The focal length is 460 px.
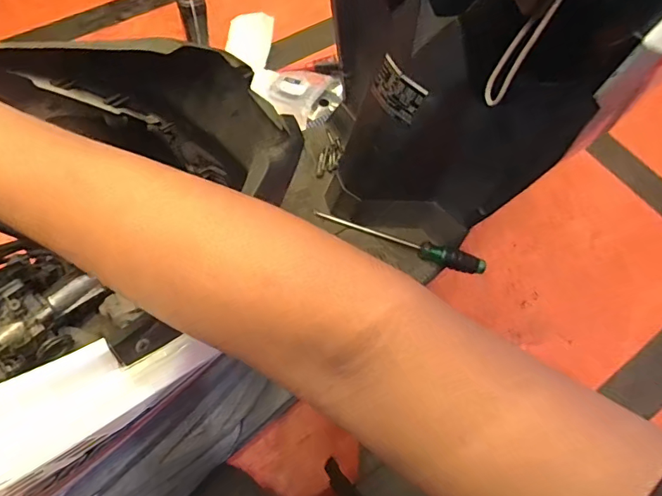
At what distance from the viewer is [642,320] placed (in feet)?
3.642

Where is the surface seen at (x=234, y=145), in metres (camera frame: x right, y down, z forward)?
(-0.106, -0.113, 0.500)

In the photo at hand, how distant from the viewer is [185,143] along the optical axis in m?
0.539

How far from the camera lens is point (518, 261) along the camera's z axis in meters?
1.123

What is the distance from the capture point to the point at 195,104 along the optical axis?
0.485 metres

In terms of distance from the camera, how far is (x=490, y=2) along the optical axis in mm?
471

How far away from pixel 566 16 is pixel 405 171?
32.4 cm

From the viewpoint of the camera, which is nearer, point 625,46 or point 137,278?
point 137,278

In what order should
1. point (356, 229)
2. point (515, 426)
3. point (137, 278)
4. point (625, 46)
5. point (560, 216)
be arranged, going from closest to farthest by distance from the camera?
point (515, 426), point (137, 278), point (625, 46), point (356, 229), point (560, 216)

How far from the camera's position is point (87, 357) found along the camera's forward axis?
0.268 meters

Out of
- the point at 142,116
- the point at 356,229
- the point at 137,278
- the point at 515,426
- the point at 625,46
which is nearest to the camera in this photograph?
the point at 515,426

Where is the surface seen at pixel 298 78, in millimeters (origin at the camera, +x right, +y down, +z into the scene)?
(-91, -463, 1248)

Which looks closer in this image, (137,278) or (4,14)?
(137,278)

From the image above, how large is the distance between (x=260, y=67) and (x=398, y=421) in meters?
1.198

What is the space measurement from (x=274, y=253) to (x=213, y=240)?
0.027 meters

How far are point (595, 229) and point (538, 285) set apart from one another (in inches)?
8.74

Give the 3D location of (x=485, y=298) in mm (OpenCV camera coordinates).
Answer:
(345, 113, 1055)

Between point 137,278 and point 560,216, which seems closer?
point 137,278

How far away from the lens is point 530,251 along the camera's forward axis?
1.138 m

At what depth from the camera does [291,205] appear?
2.532 ft

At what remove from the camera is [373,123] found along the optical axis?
63.9 cm

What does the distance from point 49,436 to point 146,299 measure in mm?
106

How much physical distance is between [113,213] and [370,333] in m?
0.125
